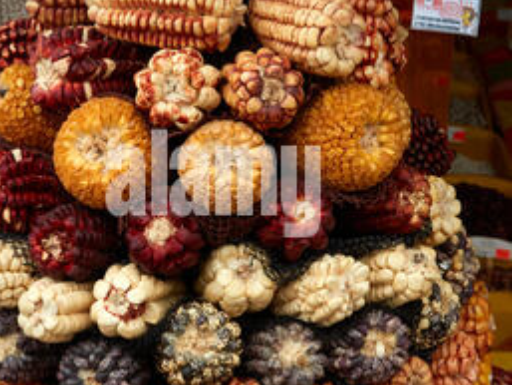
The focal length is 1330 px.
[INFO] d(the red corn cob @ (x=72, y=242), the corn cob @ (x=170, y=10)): 20.4 cm.
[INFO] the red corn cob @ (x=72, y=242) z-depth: 107.3 cm.
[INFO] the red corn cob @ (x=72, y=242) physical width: 6.2 cm.
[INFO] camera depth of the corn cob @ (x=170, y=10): 108.0 cm.
